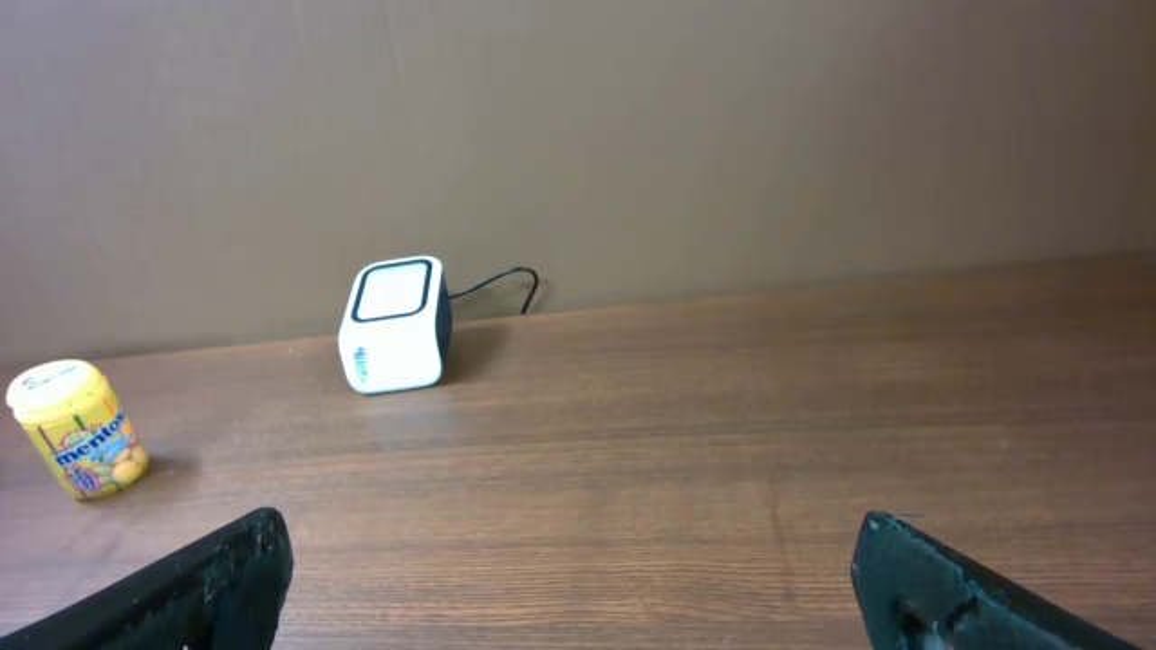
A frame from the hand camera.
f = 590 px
Physically, the bottle is about 10.9cm in length.
Seen from the camera, the bottle lies at a depth of 42.7cm.
